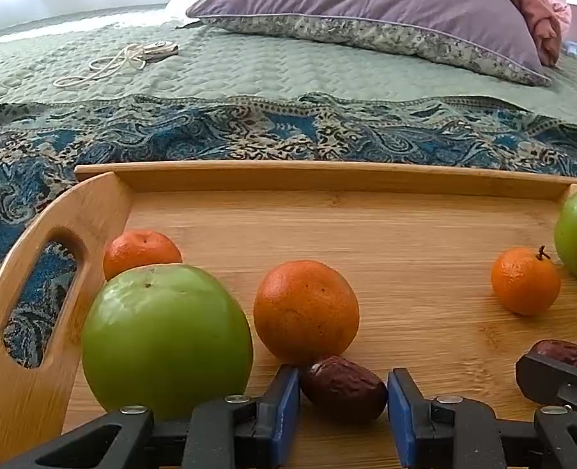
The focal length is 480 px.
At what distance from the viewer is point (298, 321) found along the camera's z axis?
163mm

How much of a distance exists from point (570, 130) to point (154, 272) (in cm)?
45.2

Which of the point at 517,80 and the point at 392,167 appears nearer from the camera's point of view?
the point at 392,167

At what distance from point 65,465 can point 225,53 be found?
702mm

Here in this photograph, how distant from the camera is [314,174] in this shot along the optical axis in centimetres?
29.1

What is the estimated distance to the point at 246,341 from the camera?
145 mm

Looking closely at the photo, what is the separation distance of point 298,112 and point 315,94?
7.0cm

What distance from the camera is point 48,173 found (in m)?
0.311

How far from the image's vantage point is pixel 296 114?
417 millimetres

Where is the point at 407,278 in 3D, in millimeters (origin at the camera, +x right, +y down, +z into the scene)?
(58, 21, 227)

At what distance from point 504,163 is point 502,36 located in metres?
0.463

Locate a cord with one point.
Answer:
[118, 62]

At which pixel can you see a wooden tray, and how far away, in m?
(349, 193), 0.295 m

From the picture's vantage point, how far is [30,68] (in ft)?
2.138

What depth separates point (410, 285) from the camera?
22.3 cm

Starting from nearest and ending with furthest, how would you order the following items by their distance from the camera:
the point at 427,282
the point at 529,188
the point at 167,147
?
the point at 427,282 → the point at 529,188 → the point at 167,147

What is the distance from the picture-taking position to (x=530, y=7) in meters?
0.783

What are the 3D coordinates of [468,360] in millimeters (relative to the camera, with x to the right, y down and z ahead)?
(74, 52, 183)

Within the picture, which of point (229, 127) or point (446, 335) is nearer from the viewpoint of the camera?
point (446, 335)
